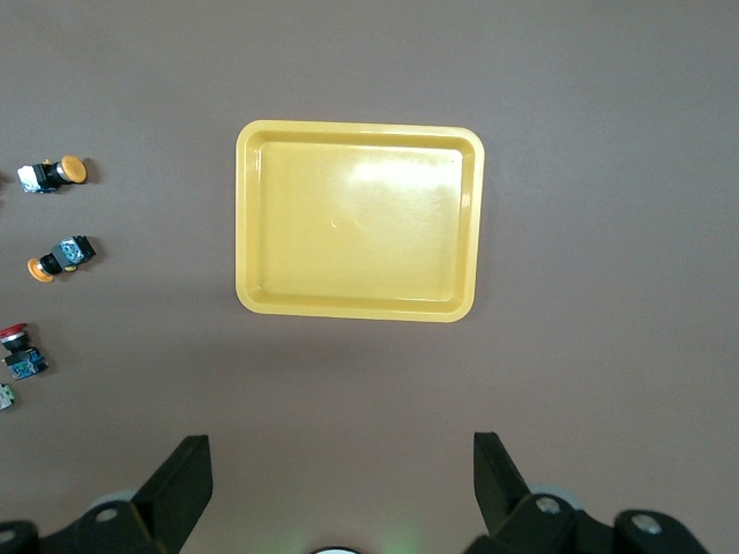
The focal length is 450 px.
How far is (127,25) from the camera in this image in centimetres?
61.0

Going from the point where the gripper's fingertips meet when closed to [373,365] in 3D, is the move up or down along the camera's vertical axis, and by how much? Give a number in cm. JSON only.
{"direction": "down", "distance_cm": 6.9}

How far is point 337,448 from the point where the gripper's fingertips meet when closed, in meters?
0.561

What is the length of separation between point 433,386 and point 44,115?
0.684 meters

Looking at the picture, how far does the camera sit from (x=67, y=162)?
60.9cm

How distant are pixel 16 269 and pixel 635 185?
0.908m

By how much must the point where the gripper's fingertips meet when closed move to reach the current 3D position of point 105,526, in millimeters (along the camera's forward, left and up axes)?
(-65, 49, 4)

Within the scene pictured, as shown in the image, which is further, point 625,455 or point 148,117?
point 625,455

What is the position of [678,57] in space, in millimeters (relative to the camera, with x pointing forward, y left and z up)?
(589, -407, 295)

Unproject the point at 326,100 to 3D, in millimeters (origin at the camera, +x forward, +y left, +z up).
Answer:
(614, 63, 245)

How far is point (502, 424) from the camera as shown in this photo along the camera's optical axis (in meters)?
0.671

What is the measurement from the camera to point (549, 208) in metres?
0.623

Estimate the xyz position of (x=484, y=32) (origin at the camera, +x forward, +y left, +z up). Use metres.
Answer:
(0.594, -0.150, 0.330)

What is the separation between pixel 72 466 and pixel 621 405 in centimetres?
86.0

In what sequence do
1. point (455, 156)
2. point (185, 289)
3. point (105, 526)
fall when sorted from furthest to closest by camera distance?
point (185, 289) > point (455, 156) > point (105, 526)

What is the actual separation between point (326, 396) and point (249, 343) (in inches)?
5.49

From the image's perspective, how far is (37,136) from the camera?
63.7 cm

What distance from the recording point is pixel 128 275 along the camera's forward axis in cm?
66.1

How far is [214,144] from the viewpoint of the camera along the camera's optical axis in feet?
2.062

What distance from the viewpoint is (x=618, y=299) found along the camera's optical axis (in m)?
0.637

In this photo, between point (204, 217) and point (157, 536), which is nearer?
point (157, 536)

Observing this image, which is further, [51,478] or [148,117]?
[51,478]

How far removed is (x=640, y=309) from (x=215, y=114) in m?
0.665

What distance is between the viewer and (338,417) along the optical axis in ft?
2.227

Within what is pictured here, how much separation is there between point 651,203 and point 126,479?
89.5 cm

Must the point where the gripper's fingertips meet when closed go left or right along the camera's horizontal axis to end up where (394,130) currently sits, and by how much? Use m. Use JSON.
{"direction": "right", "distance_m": 0.040}

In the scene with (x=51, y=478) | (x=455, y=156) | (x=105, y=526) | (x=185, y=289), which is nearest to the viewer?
(x=105, y=526)
